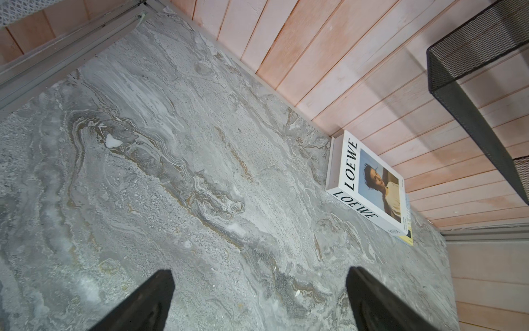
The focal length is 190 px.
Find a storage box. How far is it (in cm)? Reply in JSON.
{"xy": [364, 183], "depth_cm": 46.5}
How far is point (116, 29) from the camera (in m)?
0.328
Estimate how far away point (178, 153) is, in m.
0.310
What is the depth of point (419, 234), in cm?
59.6
